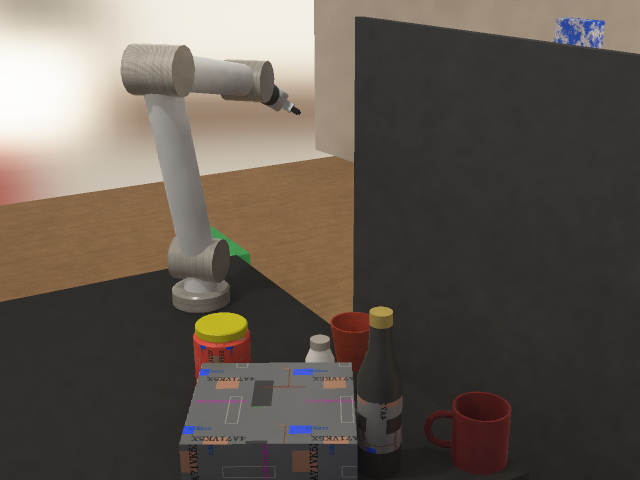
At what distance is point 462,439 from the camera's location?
1113 mm

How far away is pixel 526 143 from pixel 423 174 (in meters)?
0.32

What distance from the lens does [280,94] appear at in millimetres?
1894

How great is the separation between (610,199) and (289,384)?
59.5 centimetres

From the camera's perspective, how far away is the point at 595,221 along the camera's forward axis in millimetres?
1367

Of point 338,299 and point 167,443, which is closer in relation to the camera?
point 167,443

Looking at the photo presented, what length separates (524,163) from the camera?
58.64 inches

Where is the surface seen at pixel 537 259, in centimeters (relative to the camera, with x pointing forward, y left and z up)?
(150.4, -39.2, -3.5)

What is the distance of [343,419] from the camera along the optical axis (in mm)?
1079

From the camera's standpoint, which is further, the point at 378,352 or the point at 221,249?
the point at 221,249

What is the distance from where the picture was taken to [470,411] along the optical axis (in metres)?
1.17

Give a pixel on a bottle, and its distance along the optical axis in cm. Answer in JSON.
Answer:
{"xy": [379, 401], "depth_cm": 106.9}

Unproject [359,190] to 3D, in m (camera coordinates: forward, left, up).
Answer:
(2.003, -0.095, 0.119)

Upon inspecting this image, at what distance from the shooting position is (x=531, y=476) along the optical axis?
1.63m

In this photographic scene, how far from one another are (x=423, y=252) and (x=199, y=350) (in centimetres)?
69.7

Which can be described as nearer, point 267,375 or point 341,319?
point 267,375

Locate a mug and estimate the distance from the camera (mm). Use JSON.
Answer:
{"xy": [475, 437], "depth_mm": 1100}

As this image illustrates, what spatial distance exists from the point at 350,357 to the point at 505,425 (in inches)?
13.21

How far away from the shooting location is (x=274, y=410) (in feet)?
3.61
